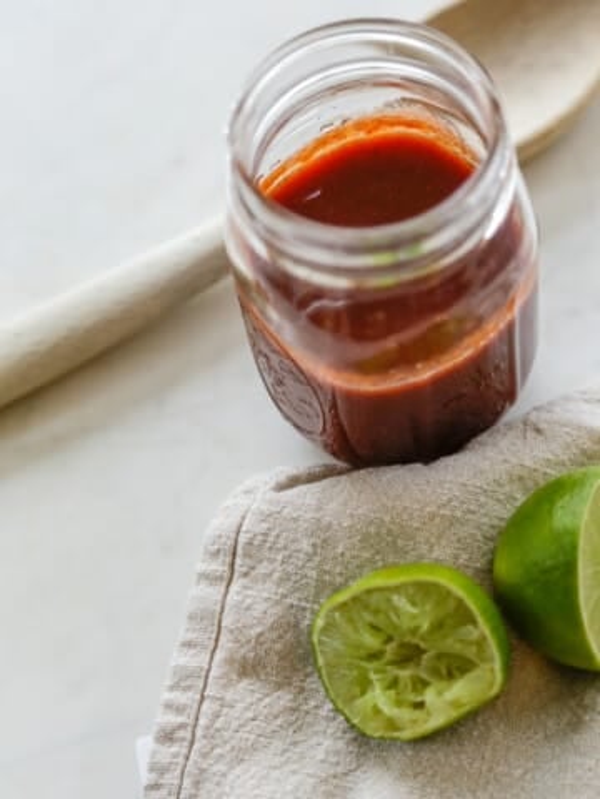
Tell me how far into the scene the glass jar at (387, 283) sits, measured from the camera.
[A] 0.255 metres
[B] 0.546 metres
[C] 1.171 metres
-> B
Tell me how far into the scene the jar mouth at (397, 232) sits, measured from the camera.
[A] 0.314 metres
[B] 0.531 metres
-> B
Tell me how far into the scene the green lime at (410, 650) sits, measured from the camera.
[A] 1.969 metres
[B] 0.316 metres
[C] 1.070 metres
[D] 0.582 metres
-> D
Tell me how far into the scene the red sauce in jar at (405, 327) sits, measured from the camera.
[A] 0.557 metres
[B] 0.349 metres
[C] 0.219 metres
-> A
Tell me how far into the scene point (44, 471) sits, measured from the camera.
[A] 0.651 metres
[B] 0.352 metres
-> A
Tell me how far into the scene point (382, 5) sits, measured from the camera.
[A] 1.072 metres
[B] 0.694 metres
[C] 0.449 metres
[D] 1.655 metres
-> B
